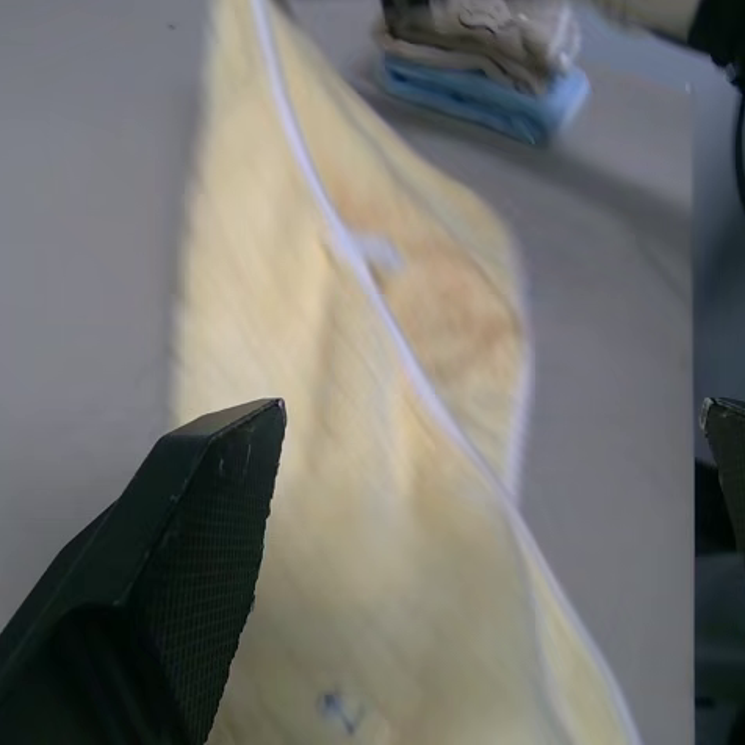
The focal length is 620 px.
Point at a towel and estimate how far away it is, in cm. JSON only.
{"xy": [460, 94], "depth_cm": 49.7}
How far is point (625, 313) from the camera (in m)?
0.348
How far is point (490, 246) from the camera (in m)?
0.352
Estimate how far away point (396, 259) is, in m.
0.315
